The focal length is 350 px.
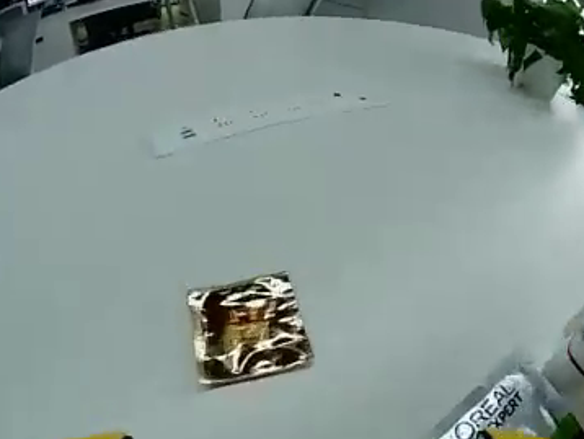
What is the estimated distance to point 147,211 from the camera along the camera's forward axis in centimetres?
25.5

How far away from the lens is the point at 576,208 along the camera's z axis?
325 millimetres

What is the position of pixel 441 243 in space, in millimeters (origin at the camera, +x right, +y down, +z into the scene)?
(116, 16, 251)

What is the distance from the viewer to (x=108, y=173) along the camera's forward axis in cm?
29.2

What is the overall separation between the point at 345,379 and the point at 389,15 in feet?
10.12

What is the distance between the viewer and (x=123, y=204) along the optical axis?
0.26 meters

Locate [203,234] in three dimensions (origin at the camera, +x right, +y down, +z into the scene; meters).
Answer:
(-0.063, 0.009, 0.241)

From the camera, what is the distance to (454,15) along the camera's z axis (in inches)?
79.93

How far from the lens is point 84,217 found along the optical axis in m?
0.25

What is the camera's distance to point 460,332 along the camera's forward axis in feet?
0.64

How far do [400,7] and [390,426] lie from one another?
3041 mm

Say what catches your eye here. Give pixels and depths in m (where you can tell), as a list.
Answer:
- smooth white table [61,248]: 0.224 m
- crinkled gold foil packet [248,328]: 0.188 m
- potted green plant [553,33]

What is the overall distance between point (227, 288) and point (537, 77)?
88.0cm

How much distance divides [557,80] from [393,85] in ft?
1.75

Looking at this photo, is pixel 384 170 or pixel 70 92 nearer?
pixel 384 170

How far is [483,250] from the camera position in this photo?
0.820 feet

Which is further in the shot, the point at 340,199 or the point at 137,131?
the point at 137,131

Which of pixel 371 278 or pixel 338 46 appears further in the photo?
pixel 338 46
